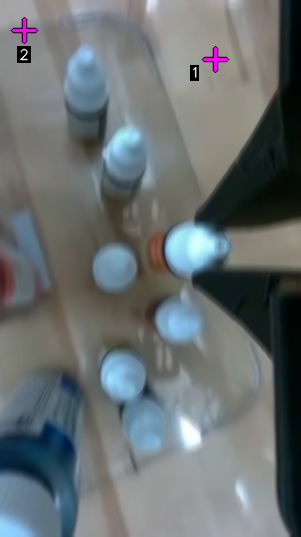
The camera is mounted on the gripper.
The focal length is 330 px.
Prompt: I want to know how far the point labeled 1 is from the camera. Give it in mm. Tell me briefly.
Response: The camera is separated from the point labeled 1 by 182 millimeters.

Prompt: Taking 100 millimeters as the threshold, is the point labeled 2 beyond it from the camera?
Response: yes

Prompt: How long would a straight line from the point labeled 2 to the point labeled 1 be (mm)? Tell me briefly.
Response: Measured point to point, the point labeled 2 and the point labeled 1 are 101 millimeters apart.

